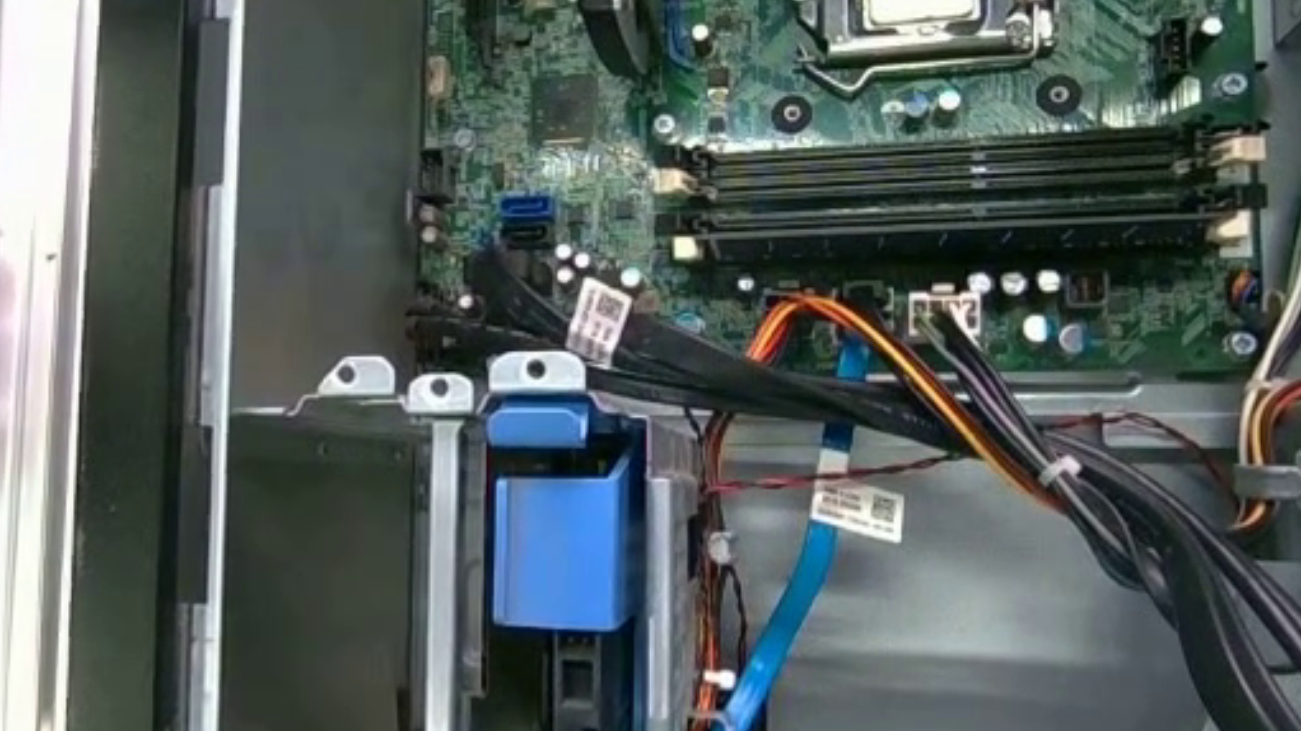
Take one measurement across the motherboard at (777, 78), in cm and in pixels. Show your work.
True size ≈ 24.8 cm
Edge pixels: (426, 78), (1256, 78)
Apparent size = 1256 − 426 = 830 px
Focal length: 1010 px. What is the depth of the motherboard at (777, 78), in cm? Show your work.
Depth = focal length × true size ÷ apparent size = 1010 × 24.8 ÷ 830 = 30.2 cm
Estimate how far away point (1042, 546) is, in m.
0.30
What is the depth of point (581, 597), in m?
0.18
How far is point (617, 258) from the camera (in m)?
0.32
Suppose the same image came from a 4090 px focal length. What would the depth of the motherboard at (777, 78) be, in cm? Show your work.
Depth = focal length × true size ÷ apparent size = 4090 × 24.8 ÷ 830 = 122.2 cm
